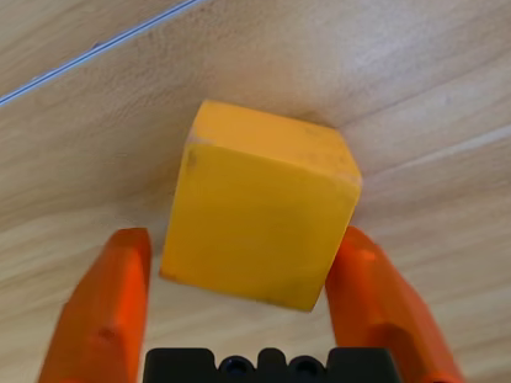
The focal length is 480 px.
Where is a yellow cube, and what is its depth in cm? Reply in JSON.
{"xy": [270, 184], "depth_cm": 10.8}
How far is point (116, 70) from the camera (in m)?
0.137
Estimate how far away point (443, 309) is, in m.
0.167
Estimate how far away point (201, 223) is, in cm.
11.3
